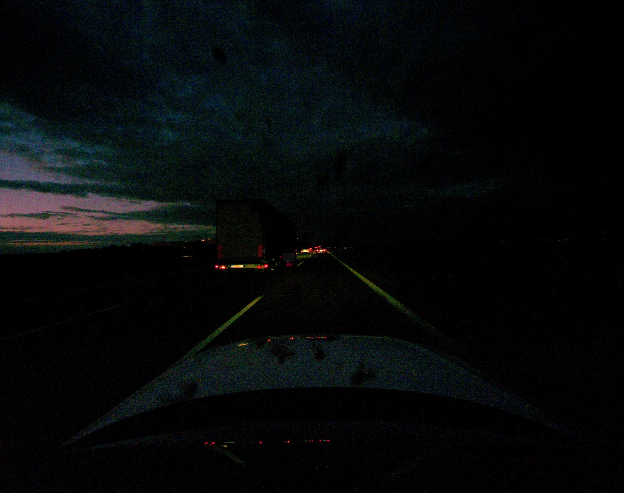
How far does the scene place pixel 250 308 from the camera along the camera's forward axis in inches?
233

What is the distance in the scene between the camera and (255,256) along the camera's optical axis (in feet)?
34.4

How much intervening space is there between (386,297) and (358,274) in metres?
5.78

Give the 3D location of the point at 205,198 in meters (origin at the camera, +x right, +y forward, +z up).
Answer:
(-4.94, 10.42, 2.04)

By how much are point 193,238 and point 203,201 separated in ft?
5.69

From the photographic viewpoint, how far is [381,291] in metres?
7.61

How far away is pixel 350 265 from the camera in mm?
17922

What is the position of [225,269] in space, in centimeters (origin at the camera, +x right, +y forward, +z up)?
(-413, 1061, -108)

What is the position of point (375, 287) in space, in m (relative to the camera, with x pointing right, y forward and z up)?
(2.14, 8.38, -1.51)

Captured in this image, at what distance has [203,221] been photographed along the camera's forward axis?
34.5ft

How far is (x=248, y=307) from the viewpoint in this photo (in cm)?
588

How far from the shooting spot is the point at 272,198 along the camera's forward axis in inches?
412

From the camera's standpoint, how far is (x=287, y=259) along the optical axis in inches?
835

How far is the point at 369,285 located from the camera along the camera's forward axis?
28.7ft

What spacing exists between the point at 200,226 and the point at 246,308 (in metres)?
6.24
